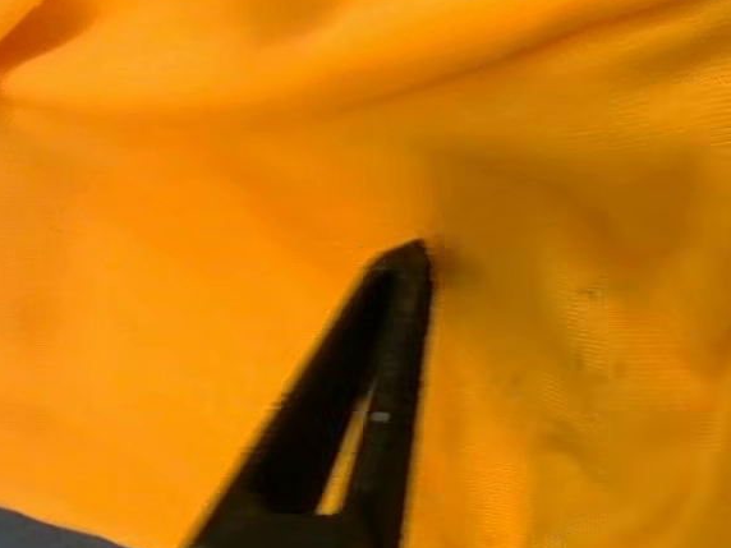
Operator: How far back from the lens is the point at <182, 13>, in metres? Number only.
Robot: 0.137
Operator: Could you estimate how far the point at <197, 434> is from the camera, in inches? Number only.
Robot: 6.8
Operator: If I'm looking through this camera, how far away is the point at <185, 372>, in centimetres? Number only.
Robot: 17.2
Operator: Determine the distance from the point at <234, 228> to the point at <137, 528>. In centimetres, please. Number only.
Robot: 8.0
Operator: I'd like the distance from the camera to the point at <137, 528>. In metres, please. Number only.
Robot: 0.190
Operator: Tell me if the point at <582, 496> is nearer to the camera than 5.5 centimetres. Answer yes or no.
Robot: No.
